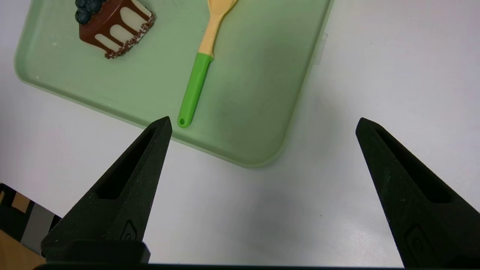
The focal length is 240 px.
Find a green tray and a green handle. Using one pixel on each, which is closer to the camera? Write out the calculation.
Green tray: pixel (130, 86), depth ≈ 28.1 cm
Green handle: pixel (204, 58), depth ≈ 24.2 cm
Compare the depths: 24.2 < 28.1
Closer to the camera: green handle
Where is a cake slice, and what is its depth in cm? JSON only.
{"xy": [115, 21], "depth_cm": 24.7}
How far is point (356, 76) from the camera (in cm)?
21.3
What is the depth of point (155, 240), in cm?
25.7
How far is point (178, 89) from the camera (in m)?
0.262
